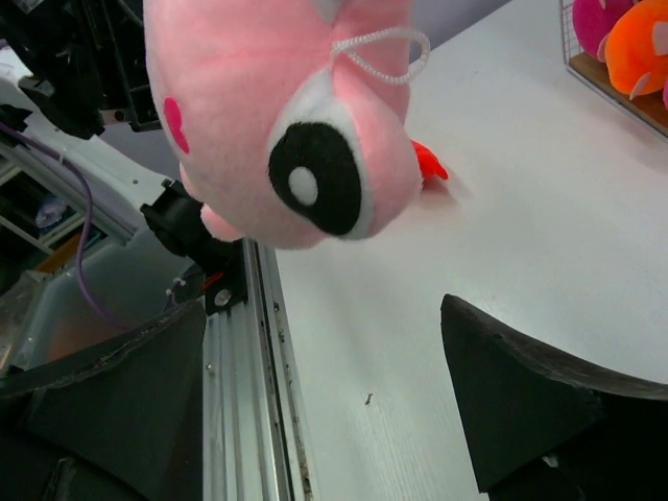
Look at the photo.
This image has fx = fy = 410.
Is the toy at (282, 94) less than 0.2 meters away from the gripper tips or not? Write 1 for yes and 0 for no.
1

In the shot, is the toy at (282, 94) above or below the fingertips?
above

